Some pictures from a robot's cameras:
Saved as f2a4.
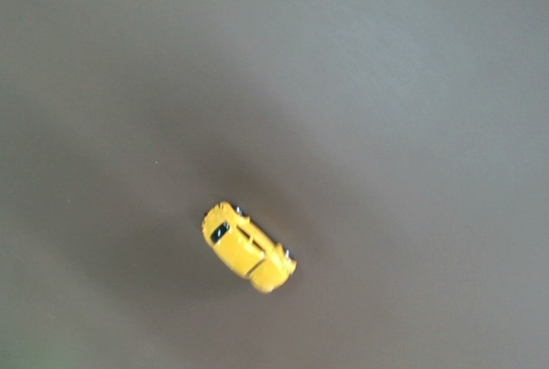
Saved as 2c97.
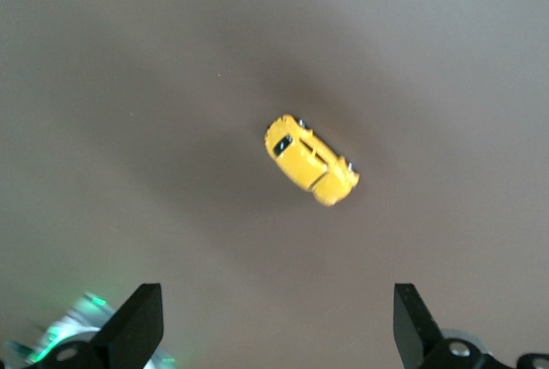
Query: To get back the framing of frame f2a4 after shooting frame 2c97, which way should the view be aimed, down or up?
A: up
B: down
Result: A
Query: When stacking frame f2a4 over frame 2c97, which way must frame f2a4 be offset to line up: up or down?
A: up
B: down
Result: A
